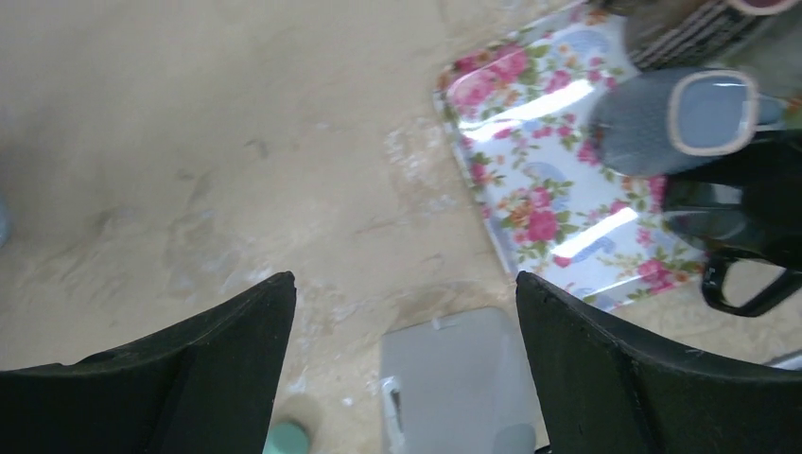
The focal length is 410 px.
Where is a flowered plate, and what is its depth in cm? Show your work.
Location: (577, 231)
Endpoints: (518, 30), (615, 307)
Apparent size = sqrt((615 - 518)^2 + (307 - 30)^2) = 293 px
Real size ≈ 21.6 cm
Distance = focal length * real size / apparent size = 410 * 21.6 / 293 = 30.2 cm
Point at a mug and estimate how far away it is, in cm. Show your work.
Location: (680, 115)
Endpoints: (678, 68), (694, 166)
Apparent size = sqrt((694 - 678)^2 + (166 - 68)^2) = 99 px
Real size ≈ 5.3 cm
Distance = focal length * real size / apparent size = 410 * 5.3 / 99 = 21.9 cm
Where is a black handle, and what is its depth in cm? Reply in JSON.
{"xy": [777, 288], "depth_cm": 23.1}
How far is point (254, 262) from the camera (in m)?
0.347
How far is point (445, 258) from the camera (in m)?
0.329
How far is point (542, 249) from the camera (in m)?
0.316
